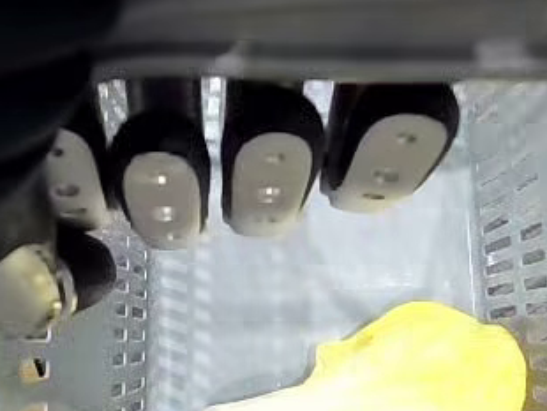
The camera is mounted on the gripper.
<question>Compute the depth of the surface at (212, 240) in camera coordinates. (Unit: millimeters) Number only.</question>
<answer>326</answer>
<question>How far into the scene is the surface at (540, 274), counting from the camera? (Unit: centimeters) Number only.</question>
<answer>27.4</answer>
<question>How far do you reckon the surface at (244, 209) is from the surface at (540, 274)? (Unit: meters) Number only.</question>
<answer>0.219</answer>
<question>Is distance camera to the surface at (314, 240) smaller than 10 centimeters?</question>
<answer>no</answer>
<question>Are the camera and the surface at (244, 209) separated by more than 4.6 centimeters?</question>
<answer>yes</answer>
